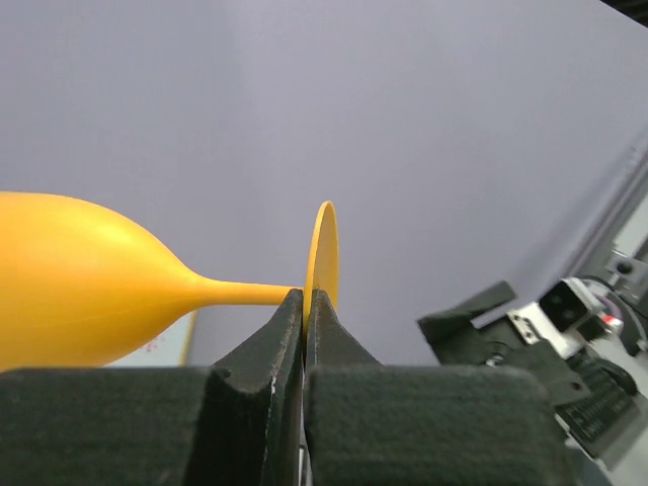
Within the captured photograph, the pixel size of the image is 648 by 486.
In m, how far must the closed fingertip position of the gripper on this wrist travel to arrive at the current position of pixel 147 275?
0.062

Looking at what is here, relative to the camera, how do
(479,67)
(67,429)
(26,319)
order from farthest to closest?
(479,67)
(26,319)
(67,429)

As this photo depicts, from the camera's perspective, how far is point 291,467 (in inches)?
3.06

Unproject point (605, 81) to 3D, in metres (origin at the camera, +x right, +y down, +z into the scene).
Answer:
(0.424, -0.253, 0.596)

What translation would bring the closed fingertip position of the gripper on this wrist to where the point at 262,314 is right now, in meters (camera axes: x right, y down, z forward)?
(-0.121, 0.113, 0.638)

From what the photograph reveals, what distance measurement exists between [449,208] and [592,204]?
0.813 feet

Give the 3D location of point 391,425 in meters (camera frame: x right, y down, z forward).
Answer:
(0.005, 0.014, 0.031)

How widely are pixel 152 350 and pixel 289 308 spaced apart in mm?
650

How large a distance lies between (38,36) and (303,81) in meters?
0.400

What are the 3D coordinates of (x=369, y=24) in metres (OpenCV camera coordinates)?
(0.060, -0.323, 0.569)

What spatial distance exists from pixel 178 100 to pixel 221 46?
10.8 centimetres

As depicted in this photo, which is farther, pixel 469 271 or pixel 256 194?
pixel 469 271

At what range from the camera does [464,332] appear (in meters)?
0.394

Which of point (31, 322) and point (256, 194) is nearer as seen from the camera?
point (31, 322)

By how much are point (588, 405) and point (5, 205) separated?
87.5 cm

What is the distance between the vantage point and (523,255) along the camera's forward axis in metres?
0.712

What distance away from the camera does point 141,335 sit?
154mm

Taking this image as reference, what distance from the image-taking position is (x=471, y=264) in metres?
0.721

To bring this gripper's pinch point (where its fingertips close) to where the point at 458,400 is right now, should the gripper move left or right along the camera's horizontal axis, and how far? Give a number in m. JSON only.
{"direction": "right", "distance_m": 0.017}

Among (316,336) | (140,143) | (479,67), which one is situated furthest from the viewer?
(140,143)

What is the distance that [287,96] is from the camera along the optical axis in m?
0.612

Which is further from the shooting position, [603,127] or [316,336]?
[603,127]

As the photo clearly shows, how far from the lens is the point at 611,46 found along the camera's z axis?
57.7 cm

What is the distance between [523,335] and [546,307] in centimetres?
3.8

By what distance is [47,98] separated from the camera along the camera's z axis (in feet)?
2.047

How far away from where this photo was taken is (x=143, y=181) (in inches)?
26.53

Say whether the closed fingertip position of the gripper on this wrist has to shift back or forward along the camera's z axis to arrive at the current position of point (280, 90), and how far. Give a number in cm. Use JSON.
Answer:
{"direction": "forward", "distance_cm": 46.0}
